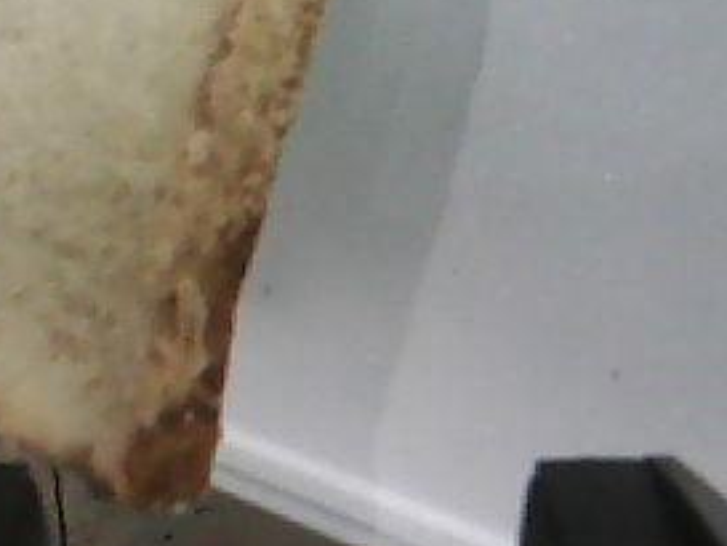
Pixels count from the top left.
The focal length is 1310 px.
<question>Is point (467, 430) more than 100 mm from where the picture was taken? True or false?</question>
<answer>true</answer>
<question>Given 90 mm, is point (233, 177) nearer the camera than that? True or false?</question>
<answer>false</answer>
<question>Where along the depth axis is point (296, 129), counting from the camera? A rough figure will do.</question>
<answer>About 195 mm.</answer>
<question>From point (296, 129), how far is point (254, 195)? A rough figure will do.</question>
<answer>~39 mm</answer>
